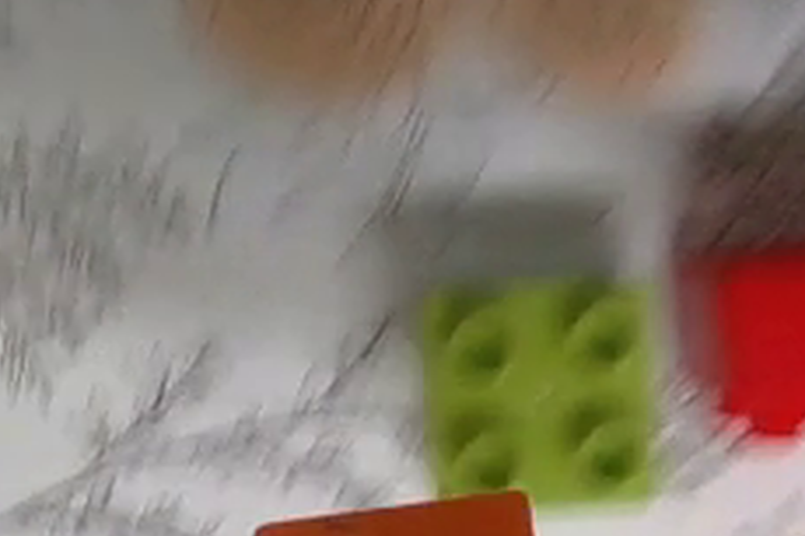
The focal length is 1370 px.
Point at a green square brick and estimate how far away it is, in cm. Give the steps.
Location: (533, 366)
Edges: (430, 396), (657, 389)
Apparent size = sqrt((657 - 430)^2 + (396 - 389)^2) = 227 px
True size ≈ 3.1 cm
Distance = focal length * true size / apparent size = 1370 * 3.1 / 227 = 18.7 cm
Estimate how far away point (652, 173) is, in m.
0.202
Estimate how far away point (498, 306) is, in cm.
18.3
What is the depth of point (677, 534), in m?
0.208
